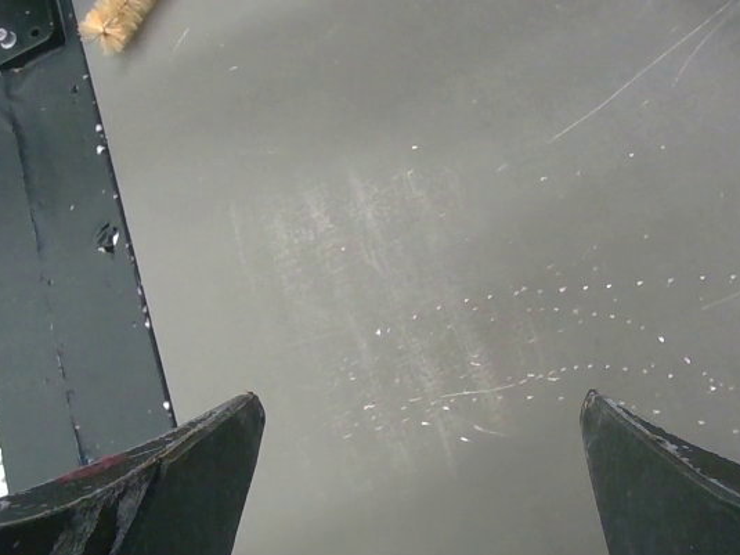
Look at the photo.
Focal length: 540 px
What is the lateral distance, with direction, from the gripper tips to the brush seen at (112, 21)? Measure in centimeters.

21.1 cm to the left

